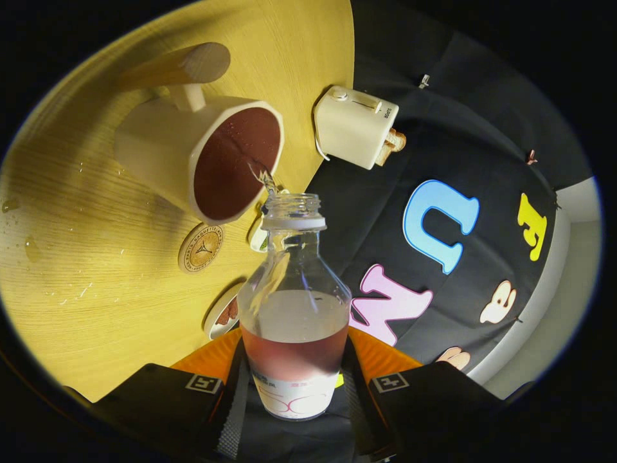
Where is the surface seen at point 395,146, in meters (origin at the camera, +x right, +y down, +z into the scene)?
(0.208, -0.232, 0.435)

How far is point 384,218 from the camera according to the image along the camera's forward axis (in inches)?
25.82

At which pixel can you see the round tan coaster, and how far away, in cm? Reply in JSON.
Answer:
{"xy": [200, 247], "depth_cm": 23.4}

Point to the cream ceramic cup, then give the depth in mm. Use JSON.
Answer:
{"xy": [196, 161], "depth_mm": 62}

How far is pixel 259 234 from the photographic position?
1.279ft

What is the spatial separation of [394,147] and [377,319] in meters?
0.604

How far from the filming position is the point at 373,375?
0.234ft

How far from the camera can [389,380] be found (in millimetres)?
61

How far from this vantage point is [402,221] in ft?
2.132

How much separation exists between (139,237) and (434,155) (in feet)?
2.911

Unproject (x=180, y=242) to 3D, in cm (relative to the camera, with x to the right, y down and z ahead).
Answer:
(-14.3, 1.3, 20.4)

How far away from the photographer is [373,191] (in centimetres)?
66.6

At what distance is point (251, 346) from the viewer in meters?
0.092

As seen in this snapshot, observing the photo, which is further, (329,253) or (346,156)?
(329,253)

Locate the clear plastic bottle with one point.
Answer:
[294,303]

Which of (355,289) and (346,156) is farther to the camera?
(355,289)

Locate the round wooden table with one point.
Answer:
[95, 270]

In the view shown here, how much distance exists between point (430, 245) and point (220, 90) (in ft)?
2.404

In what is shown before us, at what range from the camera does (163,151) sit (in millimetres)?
64

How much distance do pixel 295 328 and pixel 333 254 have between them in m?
0.585

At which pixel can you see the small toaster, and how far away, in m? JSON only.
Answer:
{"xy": [355, 126], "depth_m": 0.358}

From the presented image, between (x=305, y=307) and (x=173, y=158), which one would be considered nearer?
(x=173, y=158)
